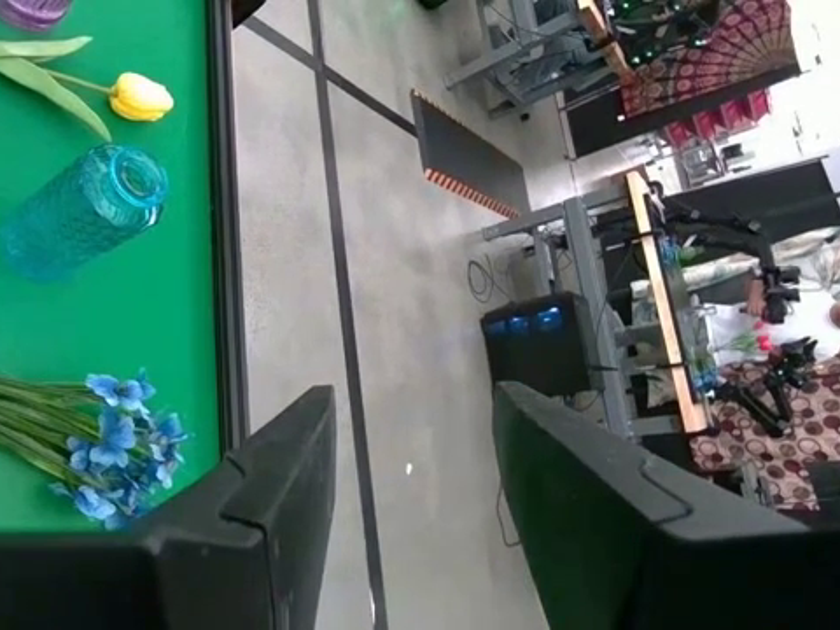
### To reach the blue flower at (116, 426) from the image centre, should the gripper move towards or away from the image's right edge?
Away from

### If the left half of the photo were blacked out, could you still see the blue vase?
No

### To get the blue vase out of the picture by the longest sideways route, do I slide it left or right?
Right

